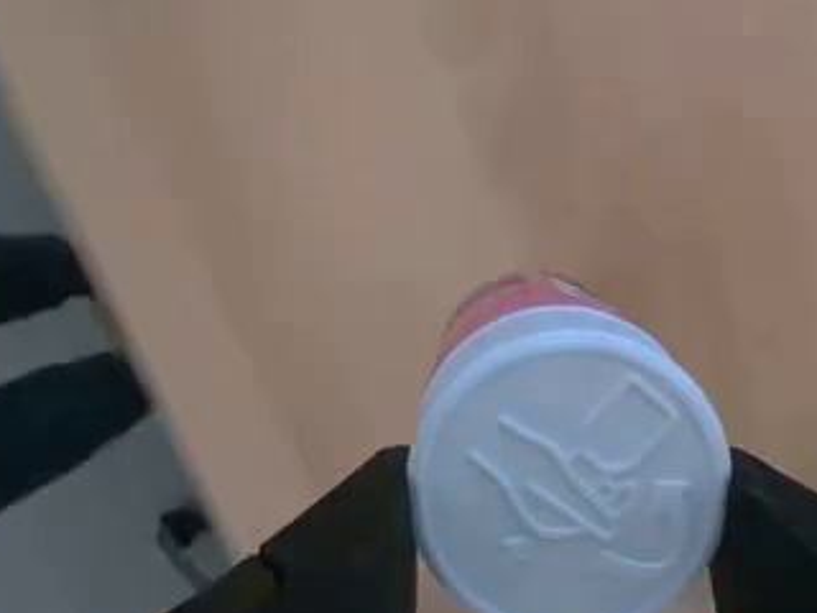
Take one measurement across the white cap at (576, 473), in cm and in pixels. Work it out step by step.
Actual span ≈ 3.7 cm
Opposite edges: (412, 473), (728, 473)
Span in the image = 728 - 412 = 316 px
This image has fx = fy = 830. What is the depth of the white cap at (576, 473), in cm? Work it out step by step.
Depth = focal length × actual span / span in the image = 830 × 3.7 / 316 = 9.7 cm
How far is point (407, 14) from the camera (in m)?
0.196
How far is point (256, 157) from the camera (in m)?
0.212
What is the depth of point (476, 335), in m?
0.105
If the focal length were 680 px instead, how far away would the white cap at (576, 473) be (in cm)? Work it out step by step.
Depth = focal length × actual span / span in the image = 680 × 3.7 / 316 = 8.0 cm
